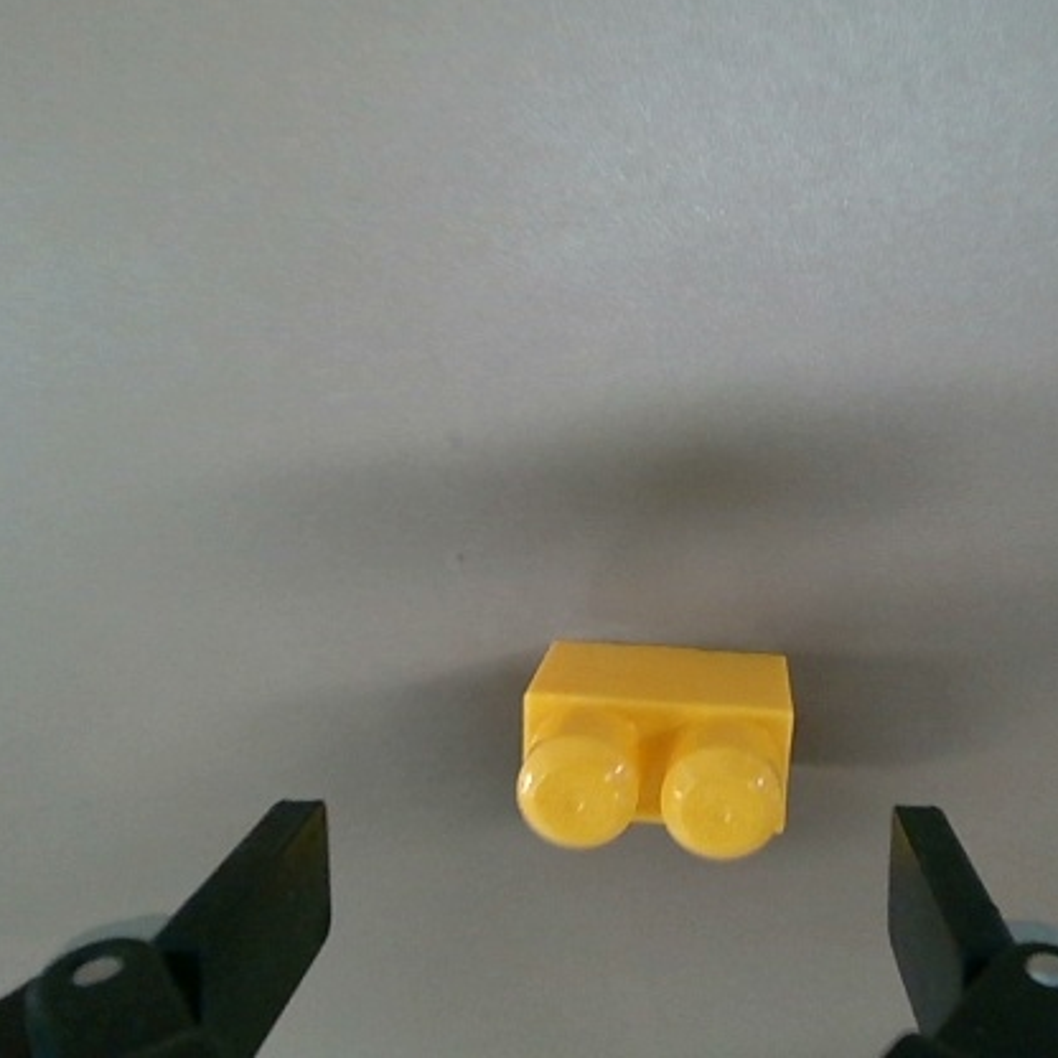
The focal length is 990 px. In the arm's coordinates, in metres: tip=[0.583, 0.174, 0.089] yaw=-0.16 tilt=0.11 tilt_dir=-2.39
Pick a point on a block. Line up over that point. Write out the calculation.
Block: at (659, 741)
Spot straight below the gripper: (660, 628)
Error right in the image ≈ 0.002 m
Error up in the image ≈ -0.017 m
Image right, in the arm's axes = (cos(yaw), sin(yaw)) = (cos(-0.16), sin(-0.16)) = (0.987, -0.159)
Image up, in the arm's axes = (-sin(yaw), cos(yaw)) = (0.159, 0.987)
Move = error right × image right + error up × image up = 0.002 × (0.987, -0.159) + (-0.017) × (0.159, 0.987) = (-0.001, -0.017) m
Target = tip + move = (0.583, 0.174) + (-0.001, -0.017) = (0.582, 0.157) m
Length of the move = √((-0.001)² + (-0.017)²) = 0.017 m
Lined up before moving (within 0.02 m)? 0.017 < 0.02, so yes
